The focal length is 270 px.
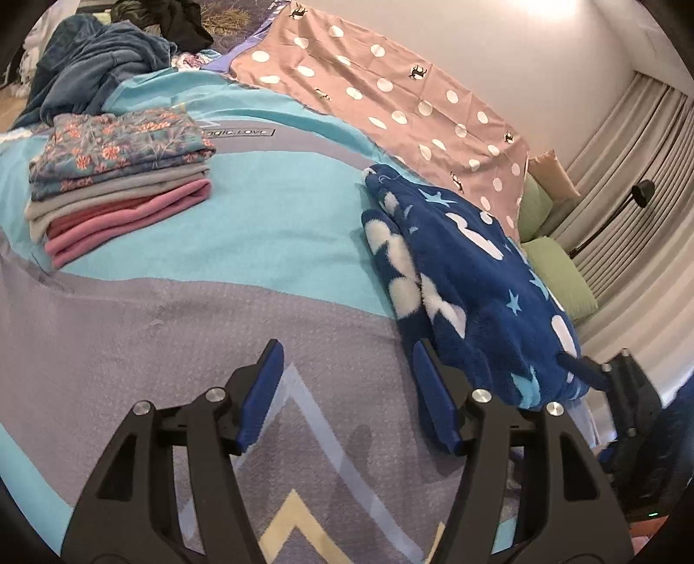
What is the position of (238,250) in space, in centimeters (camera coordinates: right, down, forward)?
(-7.9, -1.8, 18.3)

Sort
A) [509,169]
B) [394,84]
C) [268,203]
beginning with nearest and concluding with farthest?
[268,203], [394,84], [509,169]

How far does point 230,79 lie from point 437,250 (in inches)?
29.02

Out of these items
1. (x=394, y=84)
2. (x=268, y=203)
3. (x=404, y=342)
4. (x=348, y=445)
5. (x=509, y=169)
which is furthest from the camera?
(x=509, y=169)

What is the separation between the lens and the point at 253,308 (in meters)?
0.15

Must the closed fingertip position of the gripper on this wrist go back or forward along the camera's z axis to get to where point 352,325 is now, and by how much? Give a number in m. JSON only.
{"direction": "forward", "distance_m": 0.040}

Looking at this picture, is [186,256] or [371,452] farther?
[186,256]

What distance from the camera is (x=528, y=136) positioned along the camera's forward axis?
115.2 cm

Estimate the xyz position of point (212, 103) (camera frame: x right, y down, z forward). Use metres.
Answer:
(-0.309, -0.396, 0.461)

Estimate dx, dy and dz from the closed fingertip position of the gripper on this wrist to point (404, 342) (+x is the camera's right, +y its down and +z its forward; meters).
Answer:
(0.040, 0.012, 0.049)

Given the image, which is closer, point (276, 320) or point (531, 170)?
point (276, 320)

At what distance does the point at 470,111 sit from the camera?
1.02m

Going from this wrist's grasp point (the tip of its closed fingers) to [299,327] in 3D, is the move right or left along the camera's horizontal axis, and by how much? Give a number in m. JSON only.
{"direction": "left", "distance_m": 0.028}

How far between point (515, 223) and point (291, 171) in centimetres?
126.9

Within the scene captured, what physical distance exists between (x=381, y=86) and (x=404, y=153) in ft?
1.34

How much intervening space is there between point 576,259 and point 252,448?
1.76m

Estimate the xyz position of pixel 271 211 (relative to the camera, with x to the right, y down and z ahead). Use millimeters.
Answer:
(-68, -58, 229)

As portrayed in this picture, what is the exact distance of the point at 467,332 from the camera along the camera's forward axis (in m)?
0.17

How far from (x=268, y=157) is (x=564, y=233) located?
177.1 centimetres

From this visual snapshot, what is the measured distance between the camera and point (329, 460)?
10.7 cm

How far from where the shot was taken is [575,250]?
3.833 ft

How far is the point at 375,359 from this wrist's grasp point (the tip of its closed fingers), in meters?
0.04

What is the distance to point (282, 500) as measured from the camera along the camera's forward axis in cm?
8.5

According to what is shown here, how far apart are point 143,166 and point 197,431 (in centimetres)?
26.9

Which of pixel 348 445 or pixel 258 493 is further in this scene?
pixel 348 445

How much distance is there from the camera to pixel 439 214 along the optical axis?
0.26 metres

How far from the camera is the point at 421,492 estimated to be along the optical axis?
10.9 centimetres
